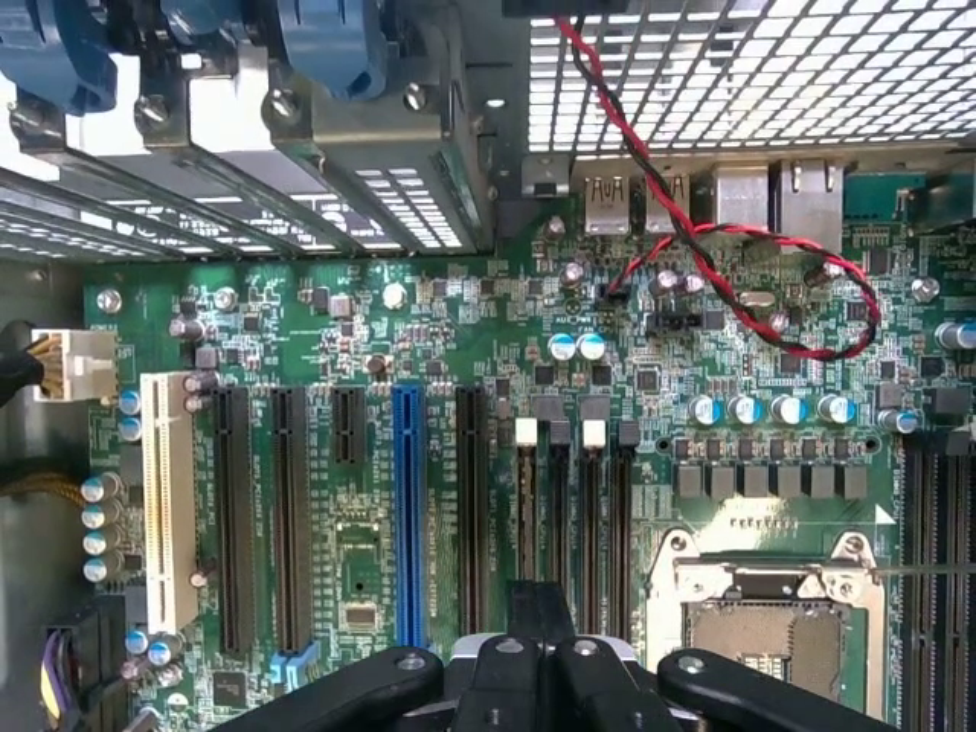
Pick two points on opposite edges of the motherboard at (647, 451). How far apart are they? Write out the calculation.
Real size ~ 27.8 cm
Opposite edges: (90, 453), (950, 451)
Apparent size = sqrt((950 - 90)**2 + (453 - 451)**2) = 860 px
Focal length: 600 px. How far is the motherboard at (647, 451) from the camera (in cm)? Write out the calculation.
Depth = focal length * real size / apparent size = 600 * 27.8 / 860 = 19.4 cm
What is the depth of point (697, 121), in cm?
13.9
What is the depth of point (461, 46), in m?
0.097
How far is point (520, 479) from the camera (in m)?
0.197
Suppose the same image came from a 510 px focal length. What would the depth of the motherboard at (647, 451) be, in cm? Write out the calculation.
Depth = focal length * real size / apparent size = 510 * 27.8 / 860 = 16.5 cm
